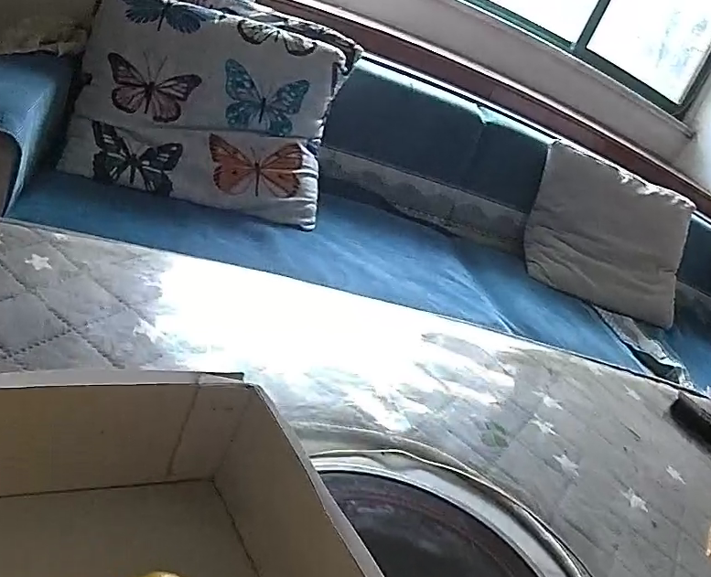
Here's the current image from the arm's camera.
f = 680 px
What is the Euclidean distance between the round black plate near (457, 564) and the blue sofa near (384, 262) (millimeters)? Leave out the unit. 1252
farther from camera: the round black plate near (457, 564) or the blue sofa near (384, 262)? blue sofa
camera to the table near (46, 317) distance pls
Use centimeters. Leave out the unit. 42
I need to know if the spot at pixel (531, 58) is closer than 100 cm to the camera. no
